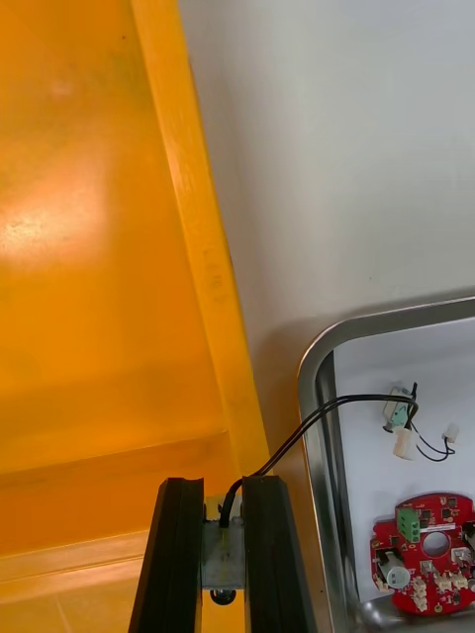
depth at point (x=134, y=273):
226 millimetres
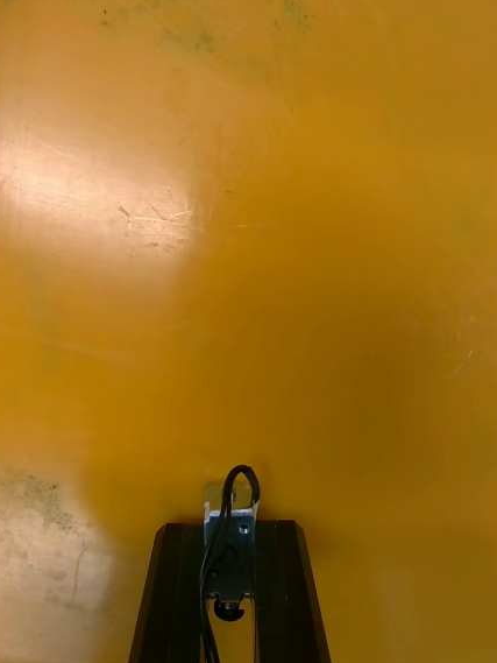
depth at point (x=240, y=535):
96 millimetres
